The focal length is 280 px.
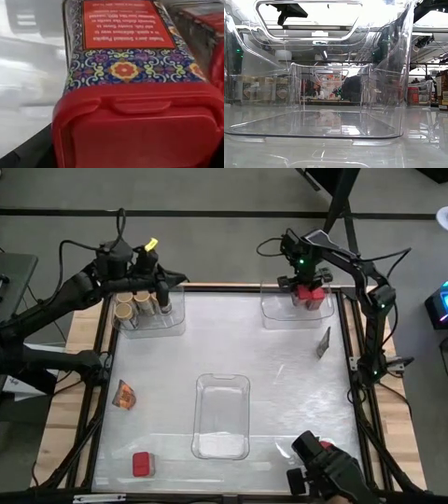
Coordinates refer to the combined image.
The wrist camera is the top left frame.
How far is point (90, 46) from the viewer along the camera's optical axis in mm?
83

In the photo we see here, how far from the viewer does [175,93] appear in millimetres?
68

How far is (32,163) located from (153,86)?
0.035 meters

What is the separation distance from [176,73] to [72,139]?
3.2 centimetres

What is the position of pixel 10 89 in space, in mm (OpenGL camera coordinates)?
(-71, -4, -189)

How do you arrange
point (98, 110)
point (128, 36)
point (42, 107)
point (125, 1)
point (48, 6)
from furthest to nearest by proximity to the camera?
point (42, 107) → point (48, 6) → point (125, 1) → point (128, 36) → point (98, 110)

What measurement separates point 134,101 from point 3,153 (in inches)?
7.05

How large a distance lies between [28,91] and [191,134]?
14.3cm

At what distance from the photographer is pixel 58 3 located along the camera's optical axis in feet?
0.551

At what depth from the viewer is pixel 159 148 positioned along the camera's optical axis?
0.074 meters

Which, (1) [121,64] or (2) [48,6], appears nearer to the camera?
(1) [121,64]

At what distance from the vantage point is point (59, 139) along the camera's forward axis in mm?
69

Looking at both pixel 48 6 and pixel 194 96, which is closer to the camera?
pixel 194 96

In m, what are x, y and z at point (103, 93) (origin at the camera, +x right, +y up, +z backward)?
(-0.002, -0.002, -0.067)

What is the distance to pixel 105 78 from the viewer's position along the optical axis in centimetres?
7.1

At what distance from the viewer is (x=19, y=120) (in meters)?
0.201

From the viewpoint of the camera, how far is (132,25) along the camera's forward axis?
0.093 meters
